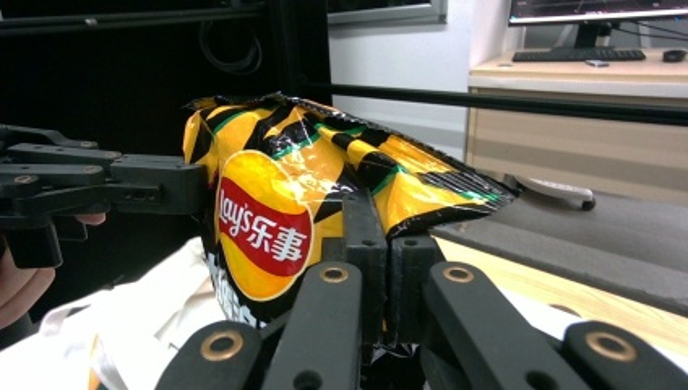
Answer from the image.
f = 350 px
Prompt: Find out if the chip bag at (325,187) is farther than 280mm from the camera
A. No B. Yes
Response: A

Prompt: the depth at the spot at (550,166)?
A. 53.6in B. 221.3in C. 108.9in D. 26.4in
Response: A

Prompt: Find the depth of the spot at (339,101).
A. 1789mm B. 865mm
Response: A

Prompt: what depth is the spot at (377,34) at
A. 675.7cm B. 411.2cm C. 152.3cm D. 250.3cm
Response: C

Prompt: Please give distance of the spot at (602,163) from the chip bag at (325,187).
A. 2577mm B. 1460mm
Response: B

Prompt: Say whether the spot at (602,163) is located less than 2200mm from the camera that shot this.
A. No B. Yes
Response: B

